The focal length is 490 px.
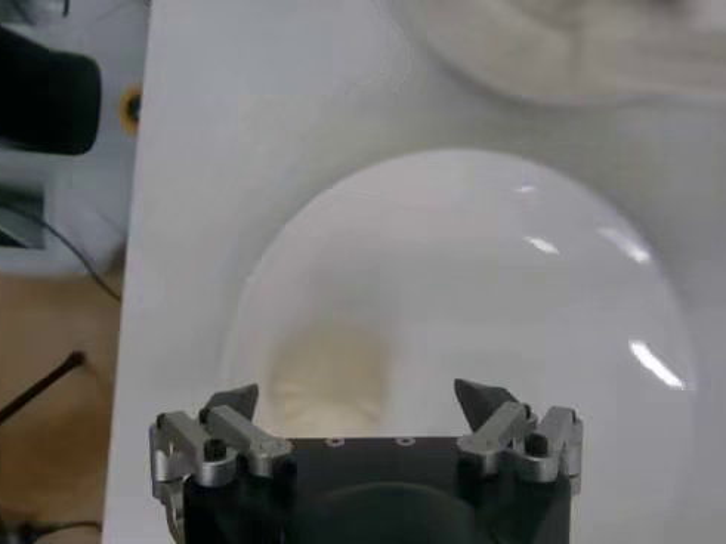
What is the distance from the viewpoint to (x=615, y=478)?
344 mm

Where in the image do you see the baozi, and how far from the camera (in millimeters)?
[331,377], 331 millimeters

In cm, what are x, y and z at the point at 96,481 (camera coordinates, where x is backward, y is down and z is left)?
(-97.7, 43.9, 55.9)

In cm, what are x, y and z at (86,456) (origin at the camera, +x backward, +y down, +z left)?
(-97.5, 38.6, 57.9)

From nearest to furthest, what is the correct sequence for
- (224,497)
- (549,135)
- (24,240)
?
(224,497)
(549,135)
(24,240)

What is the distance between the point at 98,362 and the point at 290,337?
838 mm

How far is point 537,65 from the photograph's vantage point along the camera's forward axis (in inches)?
13.20

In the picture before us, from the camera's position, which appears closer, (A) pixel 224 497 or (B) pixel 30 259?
(A) pixel 224 497

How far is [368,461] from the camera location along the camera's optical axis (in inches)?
6.04

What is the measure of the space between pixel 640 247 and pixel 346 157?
206 millimetres

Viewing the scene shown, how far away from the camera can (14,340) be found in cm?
96.7

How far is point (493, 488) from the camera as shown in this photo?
0.14m

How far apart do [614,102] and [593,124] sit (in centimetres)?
2.1

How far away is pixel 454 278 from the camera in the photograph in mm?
340

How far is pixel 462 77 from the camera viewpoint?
0.35 metres

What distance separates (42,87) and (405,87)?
2.232 feet

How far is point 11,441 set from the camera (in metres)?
0.96

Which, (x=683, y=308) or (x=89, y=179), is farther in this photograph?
(x=89, y=179)
